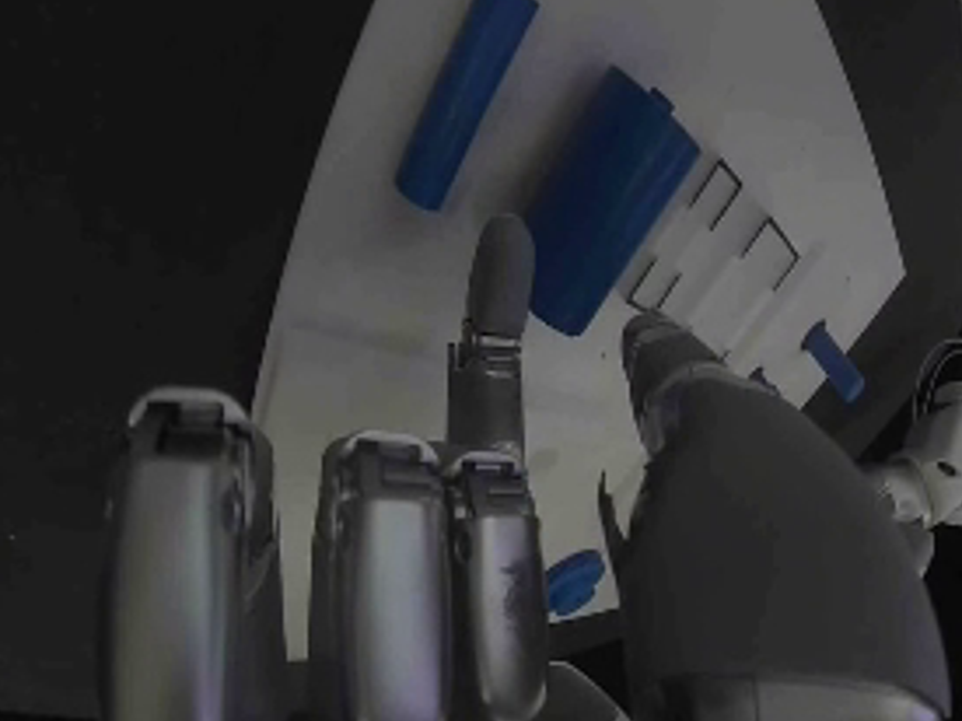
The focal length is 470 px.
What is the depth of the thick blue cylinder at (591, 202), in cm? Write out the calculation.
Real size ≈ 3.1 cm
Opposite edges: (550, 178), (647, 234)
Size in pixels = √((647 − 550)² + (234 − 178)²) = 112 px
Depth = focal length × real size ÷ size in pixels = 470 × 3.1 ÷ 112 = 13.0 cm
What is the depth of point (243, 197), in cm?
10.8
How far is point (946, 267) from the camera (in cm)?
36.2
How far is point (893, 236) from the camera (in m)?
0.27
